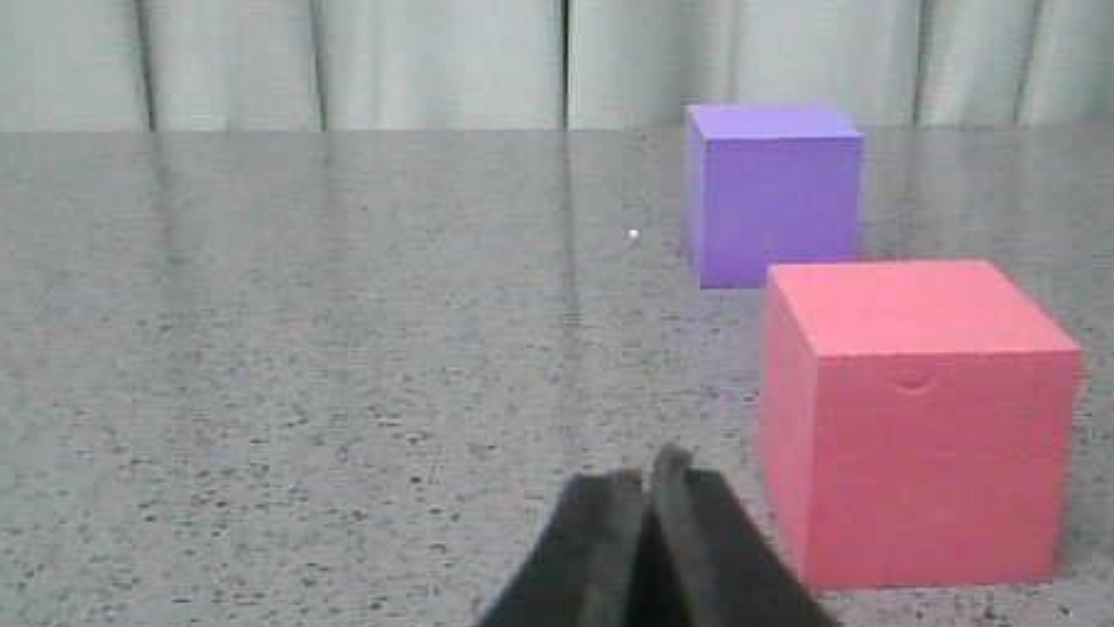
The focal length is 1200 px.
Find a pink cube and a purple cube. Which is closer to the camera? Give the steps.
Pink cube: pixel (916, 378), depth ≈ 26.5 cm
Purple cube: pixel (774, 167), depth ≈ 45.2 cm
Comparison: 26.5 < 45.2
Closer: pink cube
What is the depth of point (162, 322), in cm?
43.6
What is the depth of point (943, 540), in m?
0.280
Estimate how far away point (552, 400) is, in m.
0.376
